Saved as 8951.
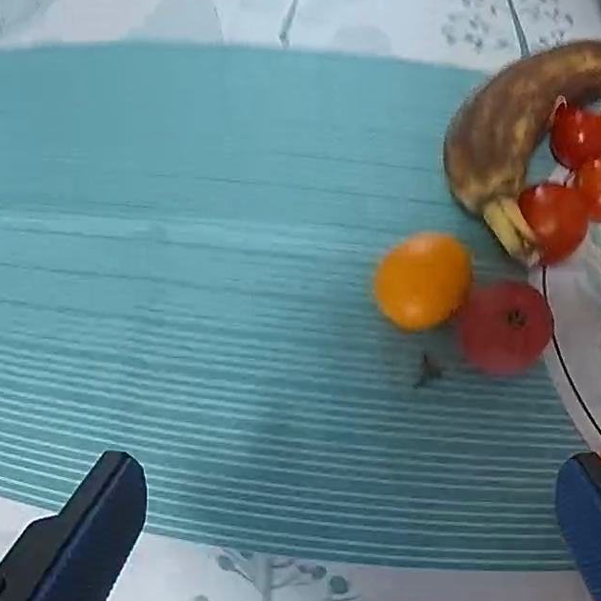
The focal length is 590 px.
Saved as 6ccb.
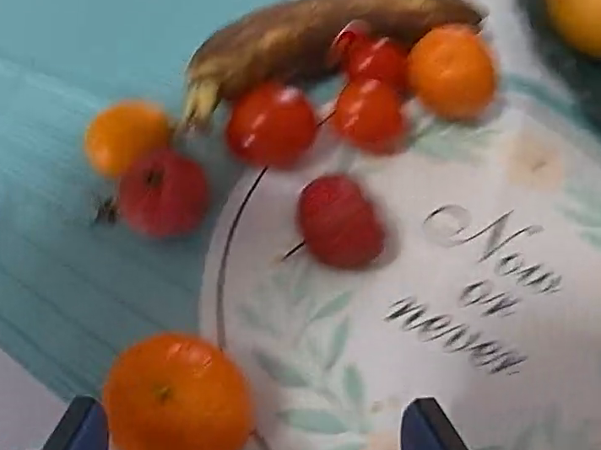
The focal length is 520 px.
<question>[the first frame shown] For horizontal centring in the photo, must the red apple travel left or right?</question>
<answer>Left</answer>
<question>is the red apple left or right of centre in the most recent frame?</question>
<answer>Left</answer>
